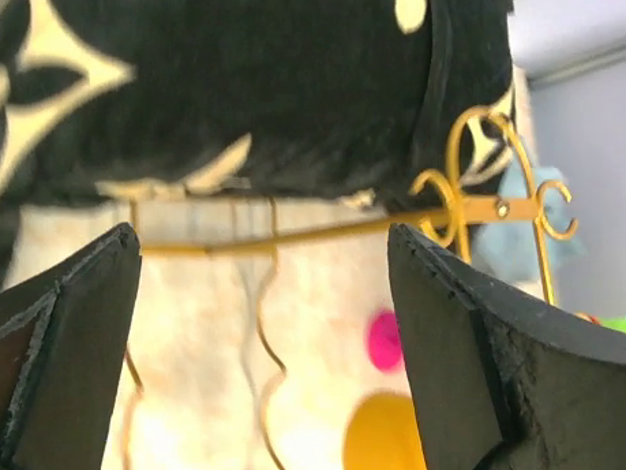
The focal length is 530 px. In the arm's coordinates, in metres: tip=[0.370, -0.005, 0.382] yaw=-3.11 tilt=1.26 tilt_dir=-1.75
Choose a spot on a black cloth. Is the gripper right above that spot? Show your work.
Black cloth: pixel (122, 11)
Spot straight below the gripper: (36, 313)
Error right in the picture: about -0.003 m
Error up in the picture: about 0.174 m
Picture right, in the arm's axes = (cos(yaw), sin(yaw)) = (cos(-3.11), sin(-3.11)) = (-1.000, -0.032)
Picture up, in the arm's axes = (-sin(yaw), cos(yaw)) = (0.032, -1.000)
Move = error right * picture right + error up * picture up = -0.003 * (-1.000, -0.032) + 0.174 * (0.032, -1.000) = (0.009, -0.174) m
Goal = tip + move = (0.370, -0.005) + (0.009, -0.174) = (0.379, -0.179) m
Length of the move = sqrt(0.009^2 + (-0.174)^2) = 0.174 m
Lined up (within 0.02 m)? 0.174 >= 0.02, so no
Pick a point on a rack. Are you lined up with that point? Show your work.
Rack: pixel (446, 223)
Spot straight below the gripper: (36, 313)
Error right in the picture: about 0.122 m
Error up in the picture: about 0.025 m
Picture right, in the arm's axes = (cos(yaw), sin(yaw)) = (cos(-3.11), sin(-3.11)) = (-1.000, -0.032)
Picture up, in the arm's axes = (-sin(yaw), cos(yaw)) = (0.032, -1.000)
Move = error right * picture right + error up * picture up = 0.122 * (-1.000, -0.032) + 0.025 * (0.032, -1.000) = (-0.121, -0.029) m
Goal = tip + move = (0.370, -0.005) + (-0.121, -0.029) = (0.249, -0.034) m
Length of the move = sqrt((-0.121)^2 + (-0.029)^2) = 0.124 m
Lined up (within 0.02 m)? 0.124 >= 0.02, so no
